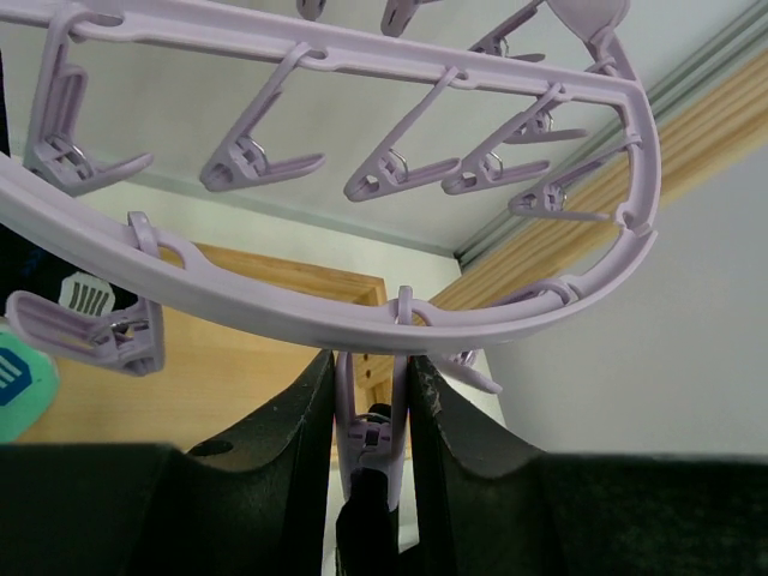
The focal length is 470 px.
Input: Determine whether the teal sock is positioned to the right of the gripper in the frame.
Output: No.
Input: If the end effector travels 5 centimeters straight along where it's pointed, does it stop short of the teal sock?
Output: Yes.
